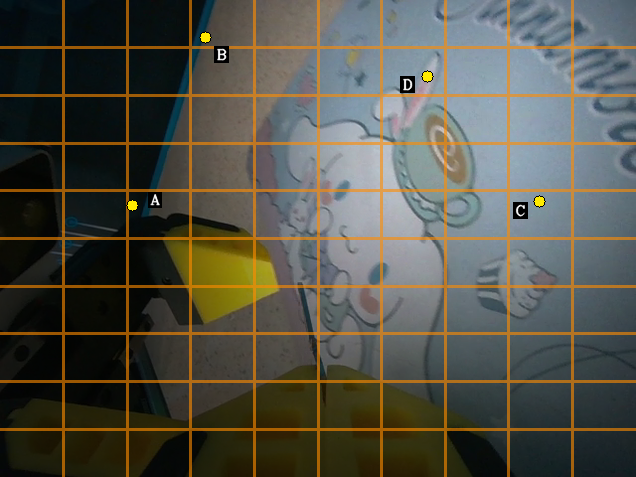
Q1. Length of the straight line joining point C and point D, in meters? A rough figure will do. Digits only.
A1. 0.05

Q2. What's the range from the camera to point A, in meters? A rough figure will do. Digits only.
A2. 0.65

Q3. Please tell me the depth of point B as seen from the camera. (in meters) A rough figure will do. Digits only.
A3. 0.54

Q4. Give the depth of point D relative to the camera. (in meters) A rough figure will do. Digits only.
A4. 0.11

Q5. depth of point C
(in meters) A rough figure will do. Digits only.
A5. 0.08

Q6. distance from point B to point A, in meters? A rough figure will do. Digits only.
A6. 0.30

